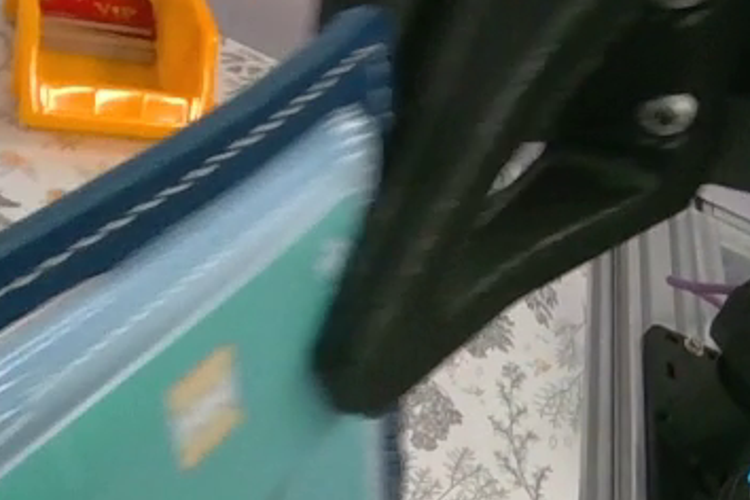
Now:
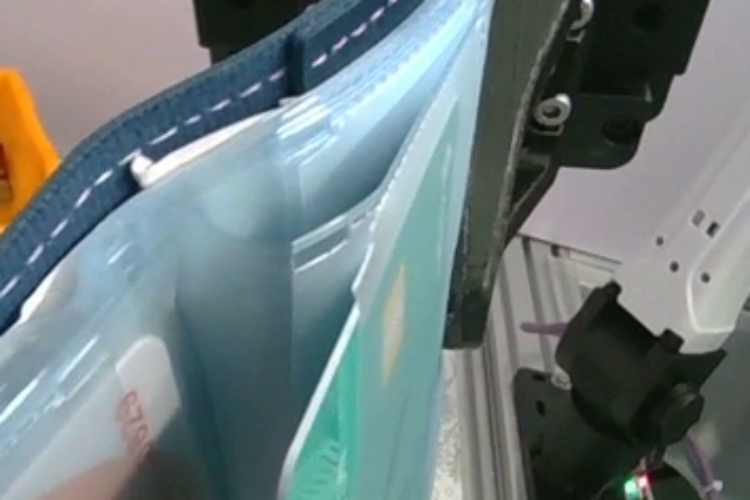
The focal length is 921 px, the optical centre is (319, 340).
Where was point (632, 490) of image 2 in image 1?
out of view
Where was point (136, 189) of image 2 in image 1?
moved
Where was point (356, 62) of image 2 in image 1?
moved
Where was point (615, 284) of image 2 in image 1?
out of view
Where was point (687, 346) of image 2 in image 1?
out of view
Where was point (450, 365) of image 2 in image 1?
[581, 309]
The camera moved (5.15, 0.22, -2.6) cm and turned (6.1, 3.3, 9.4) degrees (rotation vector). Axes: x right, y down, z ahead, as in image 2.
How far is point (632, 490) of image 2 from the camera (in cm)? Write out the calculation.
Match in image 1: out of view, so can't triangulate
Depth by eye ~ 64.2 cm
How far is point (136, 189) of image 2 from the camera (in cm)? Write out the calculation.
Match in image 1: it moved, so can't triangulate
Depth by eye ~ 7.0 cm
